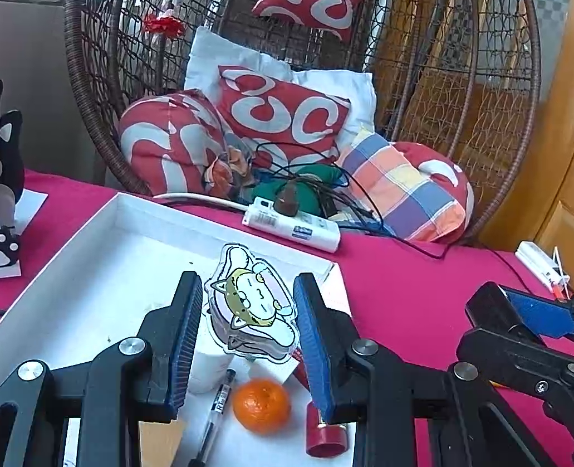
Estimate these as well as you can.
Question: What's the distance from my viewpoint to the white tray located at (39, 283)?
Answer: 0.200 m

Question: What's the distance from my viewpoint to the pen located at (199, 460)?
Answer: 0.177 m

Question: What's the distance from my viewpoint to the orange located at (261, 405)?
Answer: 0.207 m

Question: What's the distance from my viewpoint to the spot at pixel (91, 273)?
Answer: 0.271 m

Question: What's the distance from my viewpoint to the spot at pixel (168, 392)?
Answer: 0.069 m

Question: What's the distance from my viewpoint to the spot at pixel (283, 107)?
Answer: 0.834 m

